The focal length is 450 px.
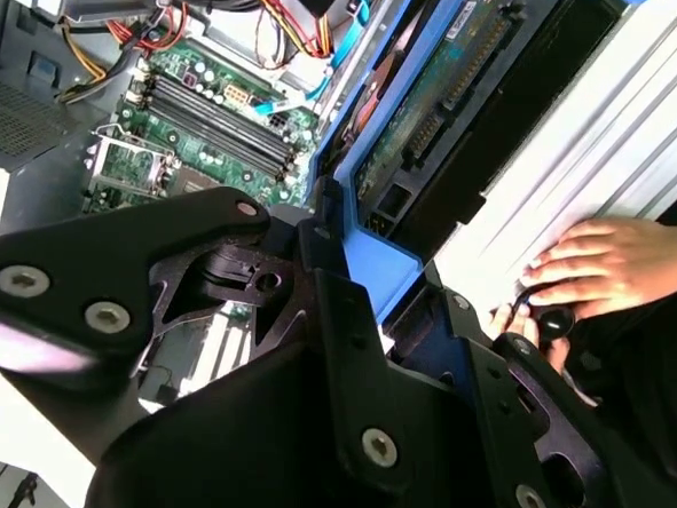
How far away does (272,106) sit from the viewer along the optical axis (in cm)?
35.3

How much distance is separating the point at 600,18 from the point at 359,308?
8.6cm

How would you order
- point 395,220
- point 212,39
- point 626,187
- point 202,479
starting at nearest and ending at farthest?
point 202,479 < point 395,220 < point 212,39 < point 626,187

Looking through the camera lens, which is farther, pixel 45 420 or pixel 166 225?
pixel 166 225

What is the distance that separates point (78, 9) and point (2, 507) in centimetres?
148.5

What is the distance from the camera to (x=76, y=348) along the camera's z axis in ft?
0.20

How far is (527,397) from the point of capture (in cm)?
11.0

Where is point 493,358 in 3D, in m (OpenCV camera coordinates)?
(0.035, 0.024, 0.102)

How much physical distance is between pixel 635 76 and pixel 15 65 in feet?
1.80

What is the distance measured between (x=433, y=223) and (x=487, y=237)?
38.1 cm

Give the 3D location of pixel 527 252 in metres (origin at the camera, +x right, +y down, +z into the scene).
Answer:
(0.209, -0.002, 0.499)

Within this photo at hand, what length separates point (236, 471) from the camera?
2.36 inches

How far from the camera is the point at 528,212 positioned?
0.47 meters

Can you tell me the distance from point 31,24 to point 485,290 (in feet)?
1.67

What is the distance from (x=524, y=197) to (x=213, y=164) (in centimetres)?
31.2

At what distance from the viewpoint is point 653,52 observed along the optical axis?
398mm

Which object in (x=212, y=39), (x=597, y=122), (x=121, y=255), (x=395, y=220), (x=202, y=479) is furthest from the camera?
(x=597, y=122)

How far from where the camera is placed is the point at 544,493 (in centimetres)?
7.2

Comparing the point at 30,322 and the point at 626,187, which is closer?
the point at 30,322

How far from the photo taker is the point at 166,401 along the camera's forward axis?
0.38 m

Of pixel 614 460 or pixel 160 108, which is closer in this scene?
pixel 614 460

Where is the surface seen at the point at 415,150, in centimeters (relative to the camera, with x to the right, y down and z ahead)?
(2.2, -2.9, 12.8)

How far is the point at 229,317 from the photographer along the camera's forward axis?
1.699ft
